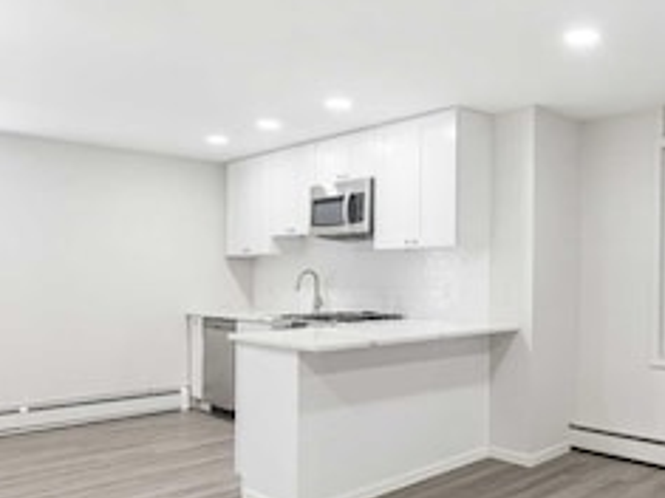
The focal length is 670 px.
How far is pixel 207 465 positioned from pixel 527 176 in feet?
9.57

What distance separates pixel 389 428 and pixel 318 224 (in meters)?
2.20

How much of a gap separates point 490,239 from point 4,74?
3.05 metres

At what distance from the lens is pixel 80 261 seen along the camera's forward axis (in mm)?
6708

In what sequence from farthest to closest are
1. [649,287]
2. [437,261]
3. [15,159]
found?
1. [15,159]
2. [437,261]
3. [649,287]

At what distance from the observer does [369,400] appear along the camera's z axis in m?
3.98

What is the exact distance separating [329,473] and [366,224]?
2069 millimetres

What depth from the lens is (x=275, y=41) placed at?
3.55m

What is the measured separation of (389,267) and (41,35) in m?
2.92

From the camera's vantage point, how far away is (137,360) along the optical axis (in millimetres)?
6914

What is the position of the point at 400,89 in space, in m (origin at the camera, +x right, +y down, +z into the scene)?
(0.48, -0.99, 4.25)

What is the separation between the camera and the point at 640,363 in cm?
417

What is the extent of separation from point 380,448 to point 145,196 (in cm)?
396

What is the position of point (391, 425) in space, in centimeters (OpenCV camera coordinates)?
(41, 107, 407)

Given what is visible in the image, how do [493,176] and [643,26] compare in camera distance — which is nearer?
[643,26]

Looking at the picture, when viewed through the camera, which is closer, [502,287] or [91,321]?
[502,287]

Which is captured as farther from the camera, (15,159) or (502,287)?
(15,159)

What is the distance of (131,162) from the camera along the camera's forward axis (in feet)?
23.0

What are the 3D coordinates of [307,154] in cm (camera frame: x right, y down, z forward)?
(-11, -81, 611)

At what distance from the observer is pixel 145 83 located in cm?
452

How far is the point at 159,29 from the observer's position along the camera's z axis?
3.54 metres

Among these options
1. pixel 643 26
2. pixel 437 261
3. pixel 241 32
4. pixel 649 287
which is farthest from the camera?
pixel 437 261

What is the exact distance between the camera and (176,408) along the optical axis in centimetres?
704
